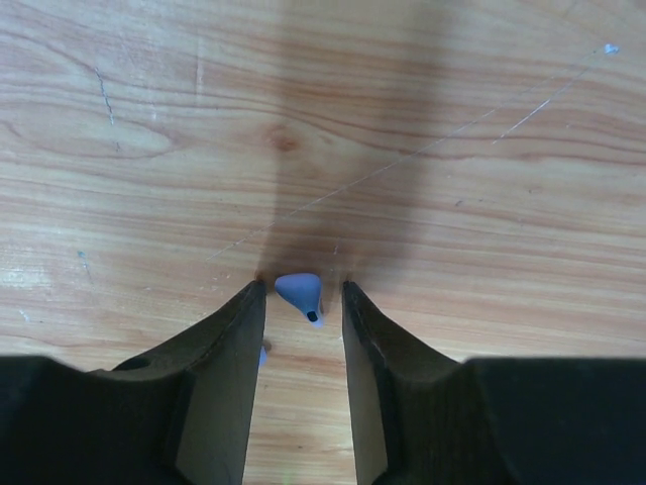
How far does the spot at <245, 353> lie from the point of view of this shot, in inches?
4.2 inches
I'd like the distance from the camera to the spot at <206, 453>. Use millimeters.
72 millimeters
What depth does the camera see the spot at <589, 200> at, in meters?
0.124 meters
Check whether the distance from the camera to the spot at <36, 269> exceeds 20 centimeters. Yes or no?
no
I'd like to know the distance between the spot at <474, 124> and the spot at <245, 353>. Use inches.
3.5 inches
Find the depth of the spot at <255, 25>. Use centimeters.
9.1 centimeters
